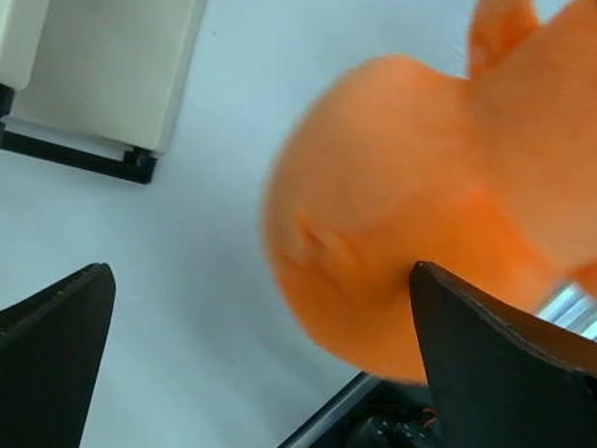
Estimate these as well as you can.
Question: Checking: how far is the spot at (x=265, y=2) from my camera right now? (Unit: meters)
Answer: approximately 0.405m

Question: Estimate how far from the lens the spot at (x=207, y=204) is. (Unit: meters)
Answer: approximately 0.409m

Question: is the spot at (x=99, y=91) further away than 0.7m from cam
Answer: no

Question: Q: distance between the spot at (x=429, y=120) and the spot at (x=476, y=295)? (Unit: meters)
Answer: approximately 0.067m

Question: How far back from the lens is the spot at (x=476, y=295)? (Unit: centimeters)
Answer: approximately 11.7cm

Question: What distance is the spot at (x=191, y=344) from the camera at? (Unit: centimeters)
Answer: approximately 41.0cm

